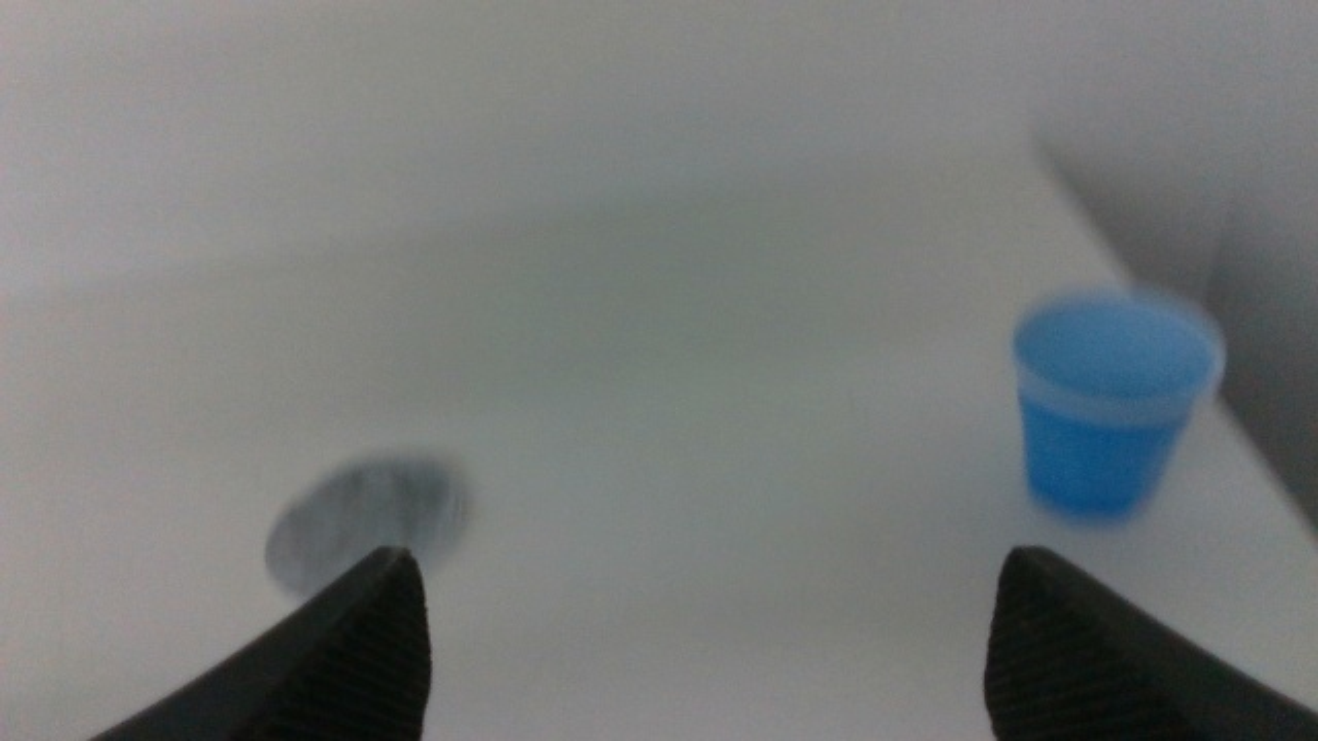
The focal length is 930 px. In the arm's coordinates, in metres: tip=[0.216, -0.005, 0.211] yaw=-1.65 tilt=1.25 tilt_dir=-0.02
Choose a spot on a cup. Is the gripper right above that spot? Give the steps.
Cup: pixel (1119, 350)
Where the gripper would land: below the image
Error right in the image ~ 0.146 m
Error up in the image ~ 0.215 m
Image right, in the arm's axes = (cos(yaw), sin(yaw)) = (cos(-1.65), sin(-1.65)) = (-0.079, -0.997)
Image up, in the arm's axes = (-sin(yaw), cos(yaw)) = (0.997, -0.079)
Move = error right * image right + error up * image up = 0.146 * (-0.079, -0.997) + 0.215 * (0.997, -0.079) = (0.203, -0.163) m
Goal = tip + move = (0.216, -0.005) + (0.203, -0.163) = (0.419, -0.168) m
Distance to move = sqrt(0.203**2 + (-0.163)**2) = 0.260 m
Lined up (within 0.02 m)? 0.260 >= 0.02, so no
